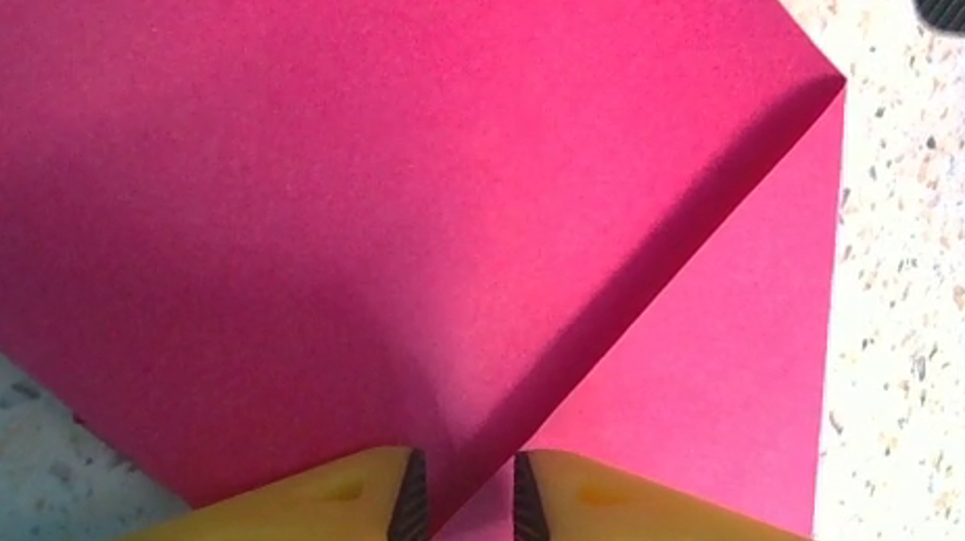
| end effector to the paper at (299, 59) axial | 8mm |
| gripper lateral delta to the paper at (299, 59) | left: 17mm |
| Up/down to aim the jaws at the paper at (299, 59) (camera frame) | up |
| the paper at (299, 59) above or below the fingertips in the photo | above |
